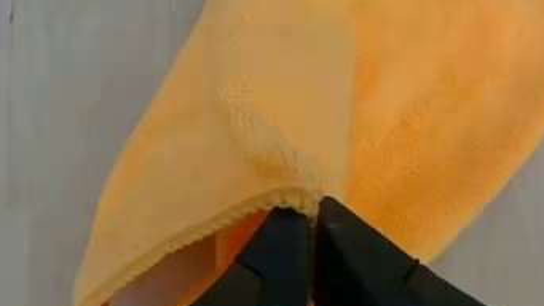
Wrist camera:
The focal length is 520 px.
How far is the surface at (10, 295) from where the picture was taken, in centimetres? Round it.
Answer:
20
What is the depth value of the surface at (74, 47), in centimetres? Round it.
Answer:
23
distance from camera to the surface at (482, 45), in centimetres? Round it.
Answer:
25
Quick one: the surface at (370, 278) or the surface at (134, 53), which is farther out from the camera?
Answer:
surface at (134, 53)
What's the distance from my viewpoint to the surface at (64, 19), in centimetres? Round it.
Answer:
23
Is the camera more than 50cm away from the surface at (418, 171)?
Answer:
no
Not the pixel distance, the real one: how far is the surface at (134, 53) from the surface at (10, 295), in centimetres? Round it.
Answer:
11
